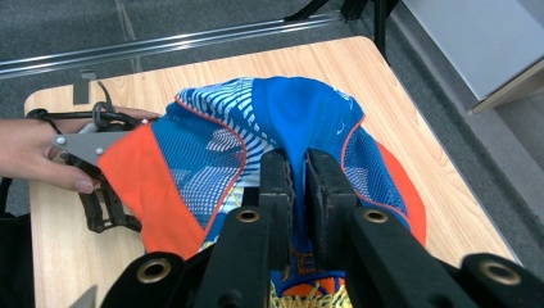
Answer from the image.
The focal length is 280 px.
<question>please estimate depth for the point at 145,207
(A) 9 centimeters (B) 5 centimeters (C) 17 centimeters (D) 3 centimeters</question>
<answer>C</answer>
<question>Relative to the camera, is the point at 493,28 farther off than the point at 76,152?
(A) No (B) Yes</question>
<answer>B</answer>
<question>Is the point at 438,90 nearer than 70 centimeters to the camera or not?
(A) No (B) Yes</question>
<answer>A</answer>
